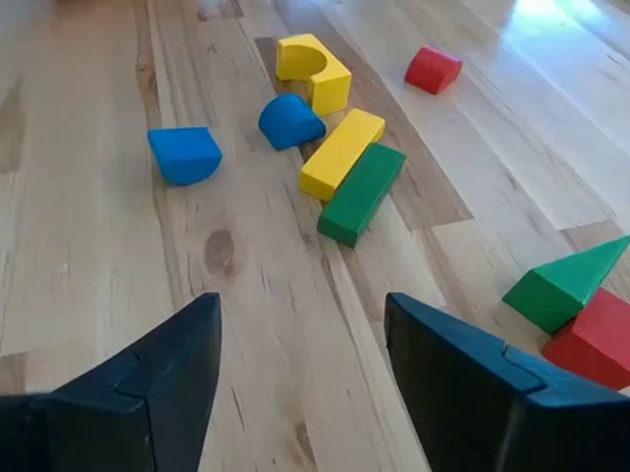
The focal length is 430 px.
If the green wedge moves right, does it get farther from the gripper? (Y/N)
Y
What horizontal direction, left or right, takes the red block at (600, 340) to the yellow bar at (341, 152) in this picture?
left
Taking the red block at (600, 340) as the fixed target, in which direction, right or left, must the green bar at (364, 192) travel within the frame?
right
If the red block at (600, 340) stays put, does the yellow bar at (341, 152) need a nudge closer to the camera or farther from the camera to meet it?
closer
